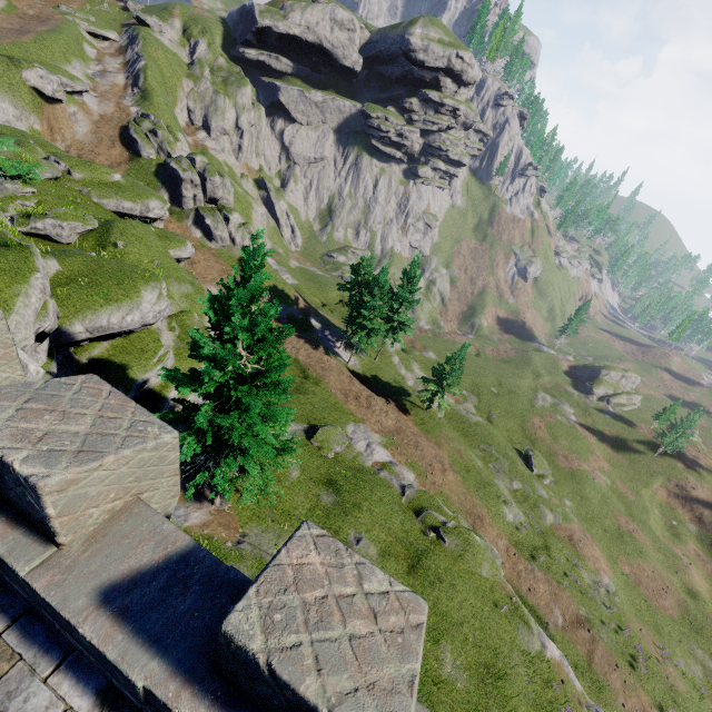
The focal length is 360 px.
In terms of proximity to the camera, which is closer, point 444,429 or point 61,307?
point 61,307

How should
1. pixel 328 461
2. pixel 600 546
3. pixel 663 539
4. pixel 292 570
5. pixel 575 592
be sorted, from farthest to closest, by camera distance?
pixel 663 539, pixel 600 546, pixel 575 592, pixel 328 461, pixel 292 570

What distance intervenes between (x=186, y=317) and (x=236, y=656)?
2687 centimetres

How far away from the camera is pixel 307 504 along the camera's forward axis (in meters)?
22.4

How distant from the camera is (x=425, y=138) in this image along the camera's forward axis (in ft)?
248

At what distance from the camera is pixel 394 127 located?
71312 mm

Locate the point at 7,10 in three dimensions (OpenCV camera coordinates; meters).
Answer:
(-47.06, -46.61, 48.03)

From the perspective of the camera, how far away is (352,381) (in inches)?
1565

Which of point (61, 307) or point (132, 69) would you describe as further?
point (132, 69)

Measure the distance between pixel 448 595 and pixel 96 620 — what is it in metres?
22.8

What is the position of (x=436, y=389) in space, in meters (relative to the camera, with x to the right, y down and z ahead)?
(9.13, 3.84, 40.31)

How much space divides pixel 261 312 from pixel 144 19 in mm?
77524

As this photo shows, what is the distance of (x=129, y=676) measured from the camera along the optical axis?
8.63 ft

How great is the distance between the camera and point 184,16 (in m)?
64.3

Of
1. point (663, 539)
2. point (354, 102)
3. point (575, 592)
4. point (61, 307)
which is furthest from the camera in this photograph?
point (354, 102)

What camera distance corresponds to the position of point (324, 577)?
2953mm

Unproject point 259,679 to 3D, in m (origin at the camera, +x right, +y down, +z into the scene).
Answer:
(-0.63, 2.12, 2.34)

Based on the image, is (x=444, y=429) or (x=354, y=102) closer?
(x=444, y=429)

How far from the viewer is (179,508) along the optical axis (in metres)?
16.5

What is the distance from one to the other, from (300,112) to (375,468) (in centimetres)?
7073

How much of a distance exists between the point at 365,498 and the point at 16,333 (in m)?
19.9

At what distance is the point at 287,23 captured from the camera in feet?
209
